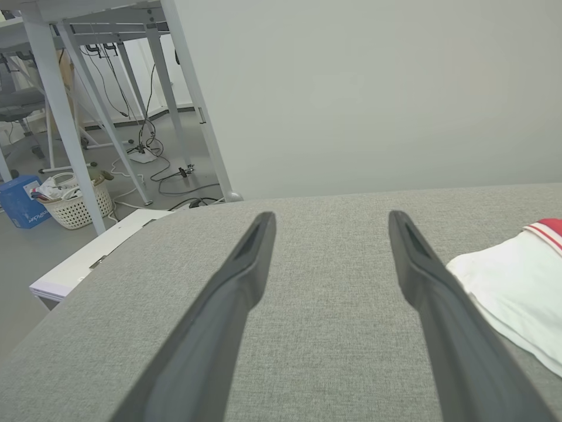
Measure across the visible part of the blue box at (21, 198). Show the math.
Actual size ≈ 20.8 cm
Endpoints: (12, 179), (34, 226)
Apparent size = √((34 − 12)² + (226 − 179)²) = 52 px
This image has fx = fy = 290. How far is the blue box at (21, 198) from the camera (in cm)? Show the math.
Distance from the camera = focal length × actual size / apparent size = 290 × 20.8 / 52 = 116.0 cm
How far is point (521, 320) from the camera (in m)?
0.200
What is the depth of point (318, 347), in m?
0.206
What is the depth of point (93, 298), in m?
0.293
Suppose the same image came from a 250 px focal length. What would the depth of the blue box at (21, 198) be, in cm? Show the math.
Distance from the camera = focal length × actual size / apparent size = 250 × 20.8 / 52 = 100.0 cm
